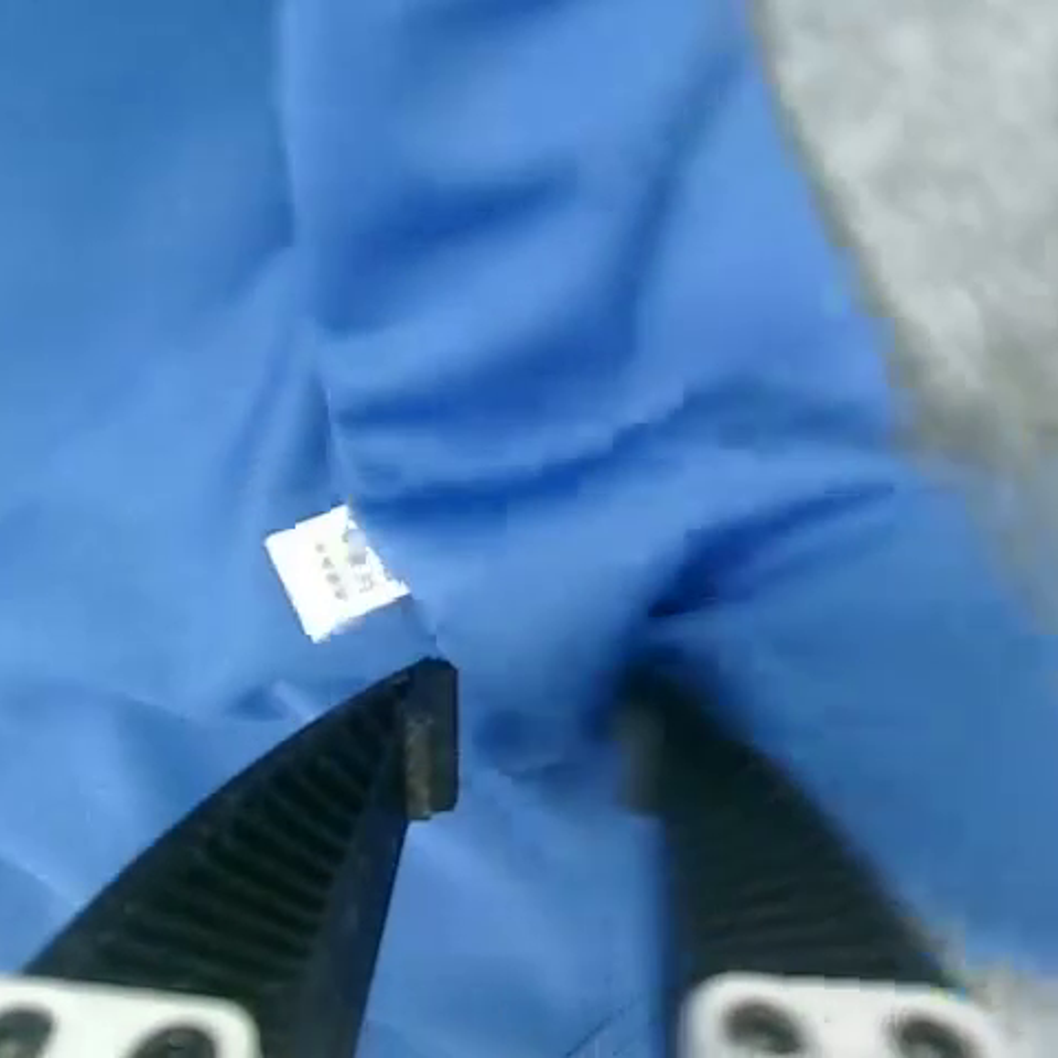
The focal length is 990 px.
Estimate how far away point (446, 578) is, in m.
0.138
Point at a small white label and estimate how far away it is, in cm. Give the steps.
Pixel: (333, 569)
Endpoints: (309, 518), (361, 620)
Span in the image = sqrt((361 - 309)**2 + (620 - 518)**2) = 114 px
Physical span ~ 1.7 cm
Depth = focal length * physical span / span in the image = 990 * 1.7 / 114 = 14.8 cm
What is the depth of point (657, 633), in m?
0.140
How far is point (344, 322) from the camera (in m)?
0.127
